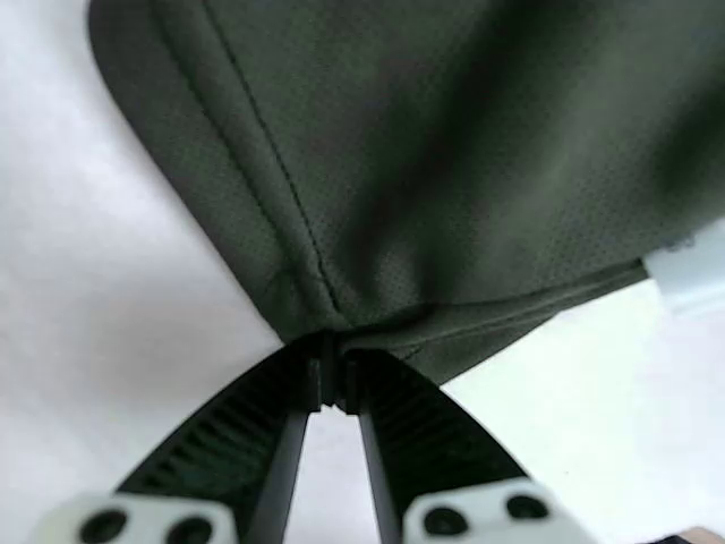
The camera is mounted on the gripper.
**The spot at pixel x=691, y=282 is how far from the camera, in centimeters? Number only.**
10.5

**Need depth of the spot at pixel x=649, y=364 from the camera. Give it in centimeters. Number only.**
12.4

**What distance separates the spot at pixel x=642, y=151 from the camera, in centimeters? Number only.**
9.9

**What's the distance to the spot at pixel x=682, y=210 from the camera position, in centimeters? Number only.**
9.9

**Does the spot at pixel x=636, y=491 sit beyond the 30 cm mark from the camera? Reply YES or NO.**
NO

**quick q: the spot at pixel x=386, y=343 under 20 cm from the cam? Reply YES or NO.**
YES

